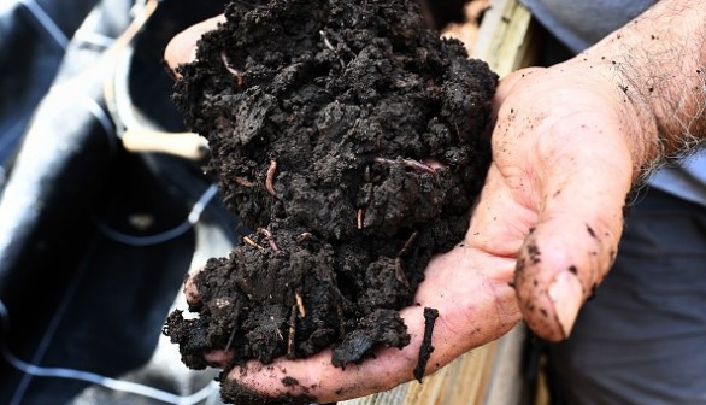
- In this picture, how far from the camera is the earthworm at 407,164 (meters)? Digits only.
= 0.284
